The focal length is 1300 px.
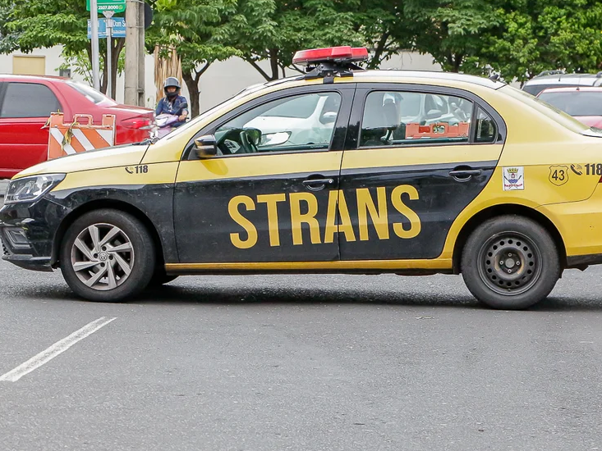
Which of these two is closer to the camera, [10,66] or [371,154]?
[371,154]

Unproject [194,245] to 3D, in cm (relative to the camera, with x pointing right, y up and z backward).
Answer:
(-71, -13, -865)

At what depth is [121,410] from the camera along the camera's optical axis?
18.6 ft

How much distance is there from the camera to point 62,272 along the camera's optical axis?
348 inches

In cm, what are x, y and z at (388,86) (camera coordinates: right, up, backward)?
(57, 92, -859)

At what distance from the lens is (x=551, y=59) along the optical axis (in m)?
38.7

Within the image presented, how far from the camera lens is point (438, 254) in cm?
854

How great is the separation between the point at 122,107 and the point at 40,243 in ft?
30.5

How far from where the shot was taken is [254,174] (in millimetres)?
8574

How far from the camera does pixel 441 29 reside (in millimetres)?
40625

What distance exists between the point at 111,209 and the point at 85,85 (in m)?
9.61

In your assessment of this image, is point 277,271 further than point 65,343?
Yes

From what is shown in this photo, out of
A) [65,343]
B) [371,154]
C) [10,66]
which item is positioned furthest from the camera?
[10,66]

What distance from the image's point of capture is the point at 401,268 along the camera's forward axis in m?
8.59

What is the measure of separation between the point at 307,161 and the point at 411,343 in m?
1.70

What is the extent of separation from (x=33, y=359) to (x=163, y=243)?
207 cm

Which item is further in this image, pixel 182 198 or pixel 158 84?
pixel 158 84

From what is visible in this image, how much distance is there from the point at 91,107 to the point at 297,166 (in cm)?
957

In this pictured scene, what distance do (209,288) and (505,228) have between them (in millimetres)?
2434

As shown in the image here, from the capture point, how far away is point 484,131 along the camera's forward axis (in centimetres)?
851

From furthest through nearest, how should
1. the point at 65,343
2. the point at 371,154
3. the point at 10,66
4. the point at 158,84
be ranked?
the point at 10,66 → the point at 158,84 → the point at 371,154 → the point at 65,343

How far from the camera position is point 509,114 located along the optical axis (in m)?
8.49

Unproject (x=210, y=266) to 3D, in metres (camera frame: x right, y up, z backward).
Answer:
(-0.60, -0.28, -8.69)
